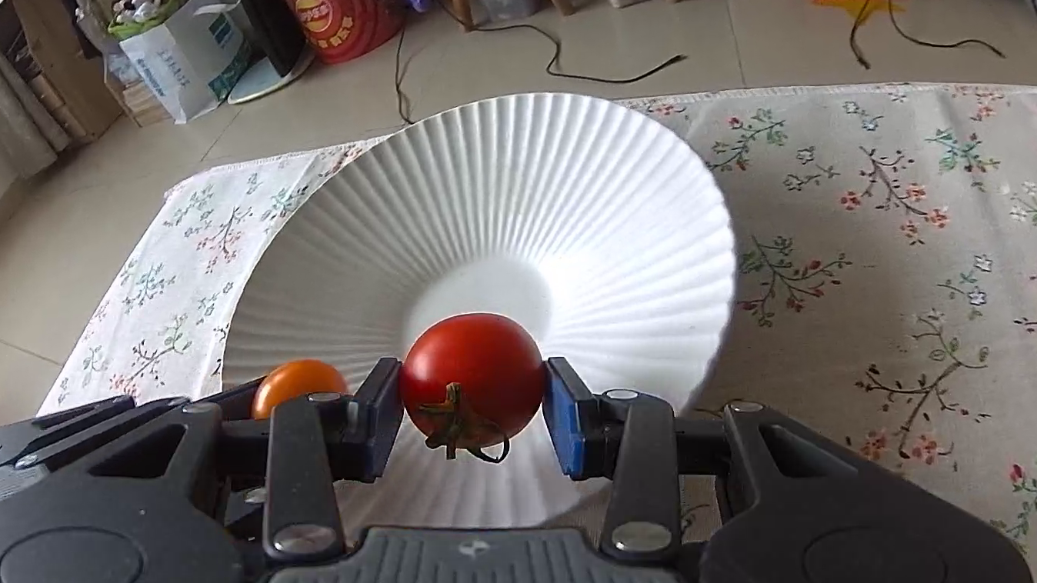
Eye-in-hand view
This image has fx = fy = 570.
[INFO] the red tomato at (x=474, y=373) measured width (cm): 3
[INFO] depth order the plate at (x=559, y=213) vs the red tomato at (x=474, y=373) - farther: plate
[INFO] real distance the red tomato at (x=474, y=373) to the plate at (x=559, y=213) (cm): 14
